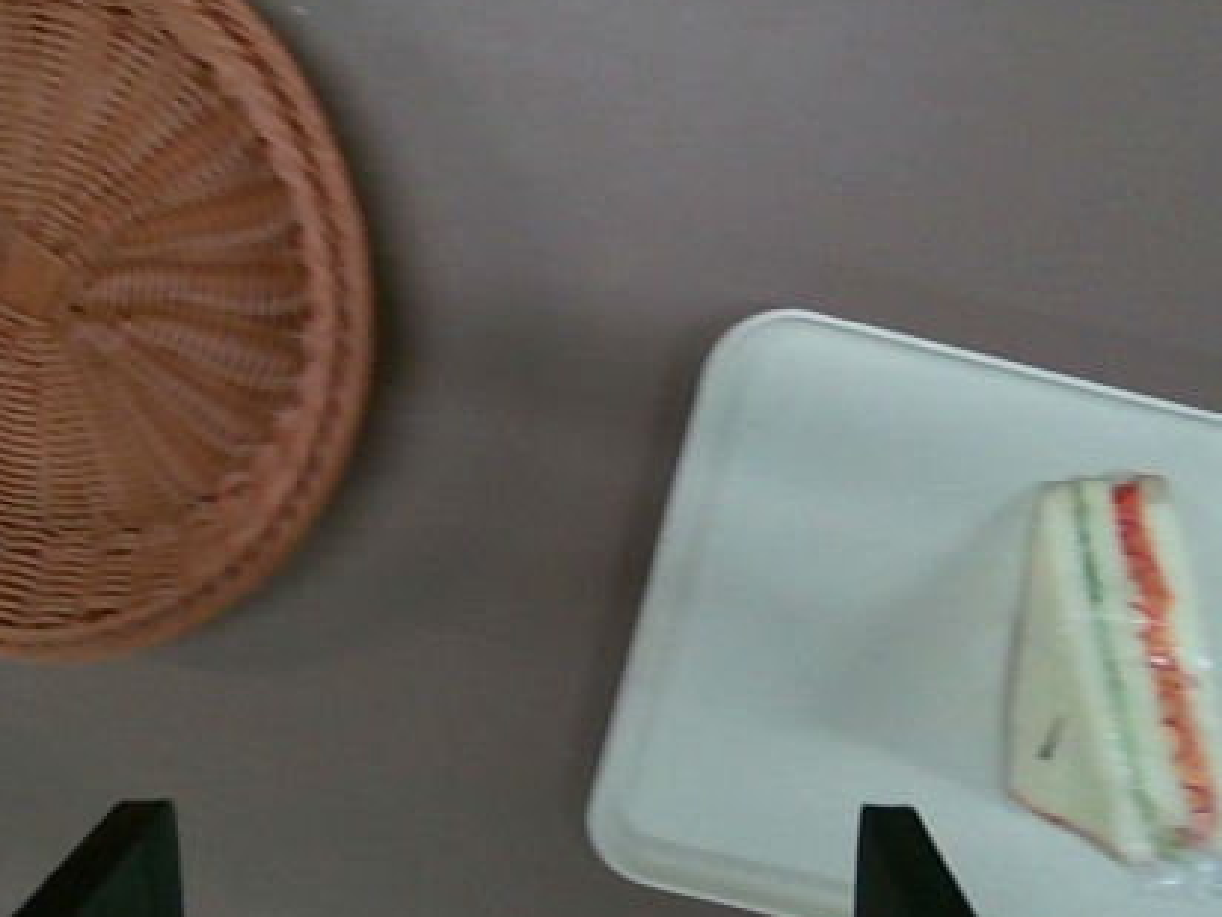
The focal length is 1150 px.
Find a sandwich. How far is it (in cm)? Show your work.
Pixel: (1116, 672)
Edges: (1059, 481), (1136, 865)
Size in pixels = sqrt((1136 - 1059)^2 + (865 - 481)^2) = 392 px
Actual size ≈ 14.8 cm
Distance from the camera = focal length * actual size / size in pixels = 1150 * 14.8 / 392 = 43.4 cm
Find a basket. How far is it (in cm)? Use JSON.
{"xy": [1, 256], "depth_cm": 45.9}
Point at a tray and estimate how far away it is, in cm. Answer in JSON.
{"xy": [843, 612], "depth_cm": 48.5}
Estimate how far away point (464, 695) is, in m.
0.508
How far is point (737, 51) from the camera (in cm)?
43.3
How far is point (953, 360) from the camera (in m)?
0.456
